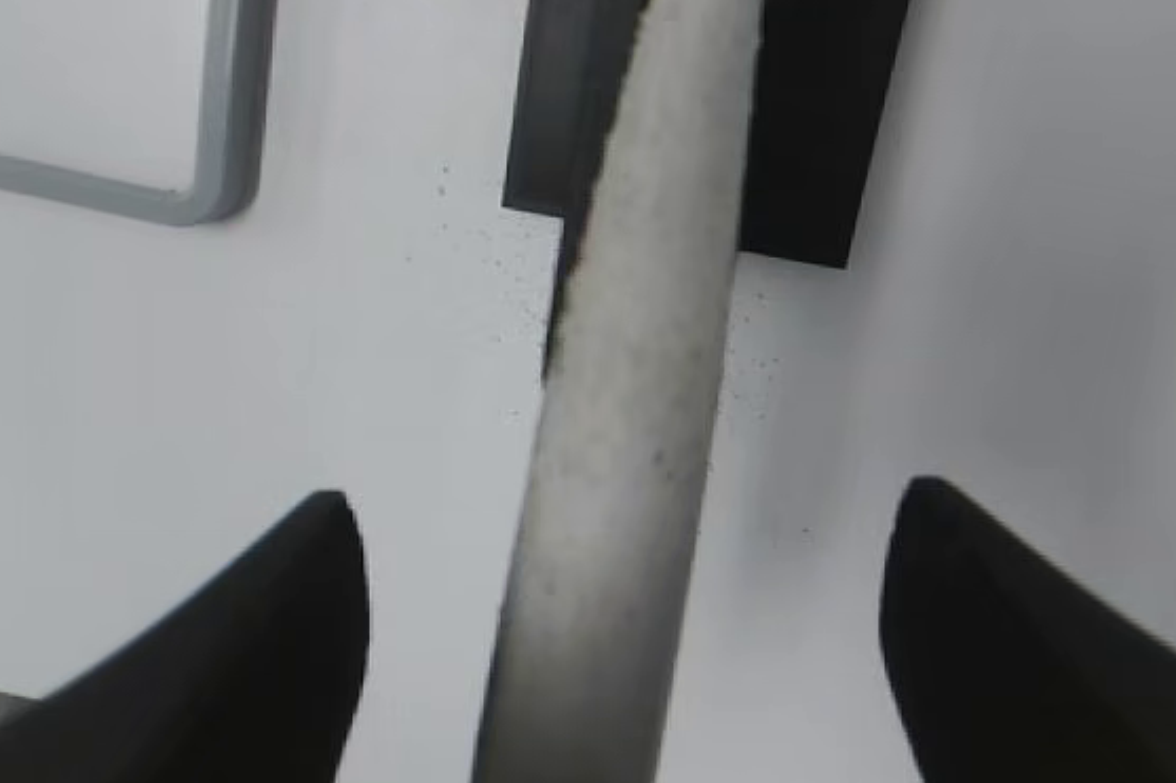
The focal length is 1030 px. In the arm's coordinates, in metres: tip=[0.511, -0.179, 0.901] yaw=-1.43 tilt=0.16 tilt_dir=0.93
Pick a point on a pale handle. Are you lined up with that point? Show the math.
Pale handle: pixel (634, 437)
Going straight down, the gripper lands at: (627, 570)
Offset right in the picture ≈ 0.002 m
Offset up in the picture ≈ 0.024 m
Picture right, in the arm's axes = (cos(yaw), sin(yaw)) = (cos(-1.43), sin(-1.43)) = (0.140, -0.990)
Picture up, in the arm's axes = (-sin(yaw), cos(yaw)) = (0.990, 0.140)
Move = offset right * picture right + offset up * picture up = 0.002 * (0.140, -0.990) + 0.024 * (0.990, 0.140) = (0.024, 0.001) m
Goal = tip + move = (0.511, -0.179) + (0.024, 0.001) = (0.535, -0.178) m
Length of the move = sqrt(0.024^2 + 0.001^2) = 0.024 m
Lined up (within 0.02 m)? 0.024 >= 0.02, so no
